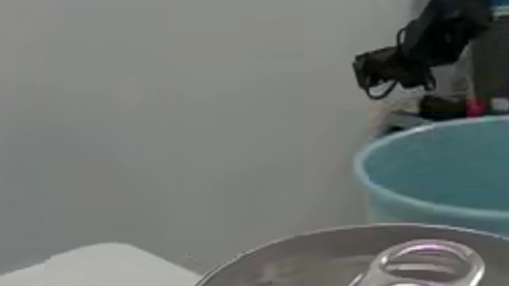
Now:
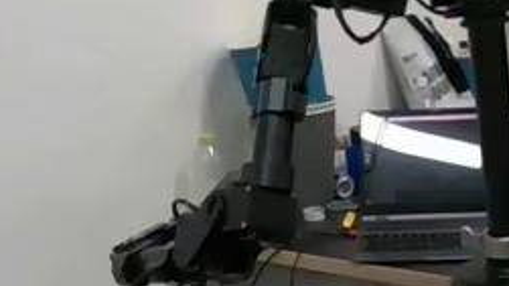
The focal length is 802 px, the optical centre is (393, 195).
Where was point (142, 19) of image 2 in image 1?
out of view
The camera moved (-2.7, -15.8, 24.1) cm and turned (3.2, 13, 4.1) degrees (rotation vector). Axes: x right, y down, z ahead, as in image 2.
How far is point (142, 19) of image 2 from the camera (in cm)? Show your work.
In image 1: out of view, so can't triangulate
Depth ~ 156.0 cm
